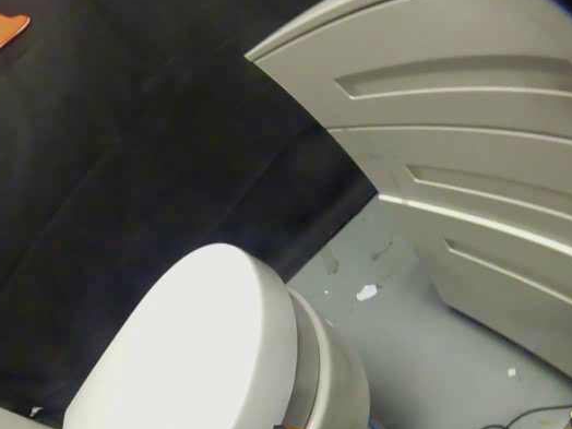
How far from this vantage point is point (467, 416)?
0.439 m

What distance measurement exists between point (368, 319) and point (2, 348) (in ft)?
3.926

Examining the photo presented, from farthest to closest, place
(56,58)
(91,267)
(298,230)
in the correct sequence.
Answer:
1. (298,230)
2. (91,267)
3. (56,58)

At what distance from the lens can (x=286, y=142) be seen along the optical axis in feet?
3.985

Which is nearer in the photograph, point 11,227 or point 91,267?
point 11,227

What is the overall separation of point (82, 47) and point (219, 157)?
23.65 inches

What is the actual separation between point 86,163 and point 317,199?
81.8 centimetres

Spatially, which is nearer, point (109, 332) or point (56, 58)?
point (56, 58)

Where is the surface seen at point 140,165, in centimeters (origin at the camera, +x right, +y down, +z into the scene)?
(-41.8, -18.2, 97.9)

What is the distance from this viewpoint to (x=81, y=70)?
821mm

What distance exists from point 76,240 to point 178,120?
52.6 centimetres

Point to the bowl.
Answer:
(338, 386)

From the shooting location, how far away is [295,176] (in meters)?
1.265

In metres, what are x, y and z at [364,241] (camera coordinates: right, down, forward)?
(0.239, 0.084, 1.055)

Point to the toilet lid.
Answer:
(191, 382)

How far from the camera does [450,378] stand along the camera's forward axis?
1.740ft

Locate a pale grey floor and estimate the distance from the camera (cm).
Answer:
(437, 360), 58.3 cm

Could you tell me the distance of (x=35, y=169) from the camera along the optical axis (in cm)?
81.3

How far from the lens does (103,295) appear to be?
100.1 cm

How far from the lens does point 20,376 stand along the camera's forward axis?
2.903 feet
